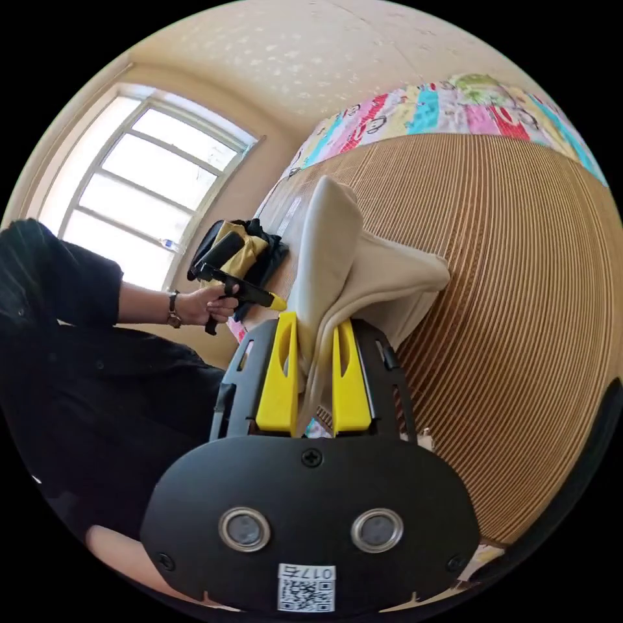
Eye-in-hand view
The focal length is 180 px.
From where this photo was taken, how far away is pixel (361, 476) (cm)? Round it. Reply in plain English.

It's roughly 4 cm from the lens.

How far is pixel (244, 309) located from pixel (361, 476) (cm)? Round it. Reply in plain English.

About 57 cm, straight-line.

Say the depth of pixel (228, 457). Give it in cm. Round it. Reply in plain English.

I'd say 4 cm.

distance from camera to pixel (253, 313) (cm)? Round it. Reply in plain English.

Around 52 cm.

